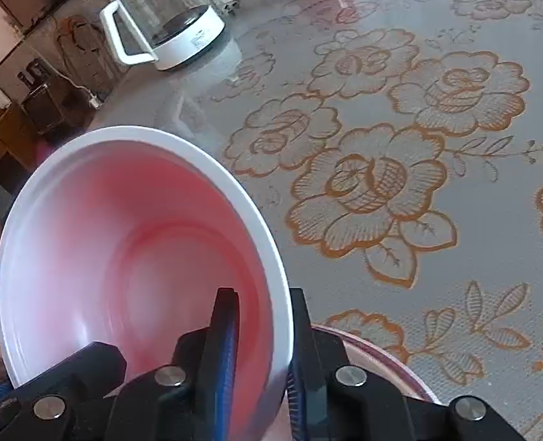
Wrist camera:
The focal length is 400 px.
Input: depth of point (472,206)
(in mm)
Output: 205 mm
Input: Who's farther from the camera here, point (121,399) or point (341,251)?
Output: point (341,251)
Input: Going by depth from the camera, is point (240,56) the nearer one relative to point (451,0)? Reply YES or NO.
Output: NO
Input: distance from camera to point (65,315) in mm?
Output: 140 mm
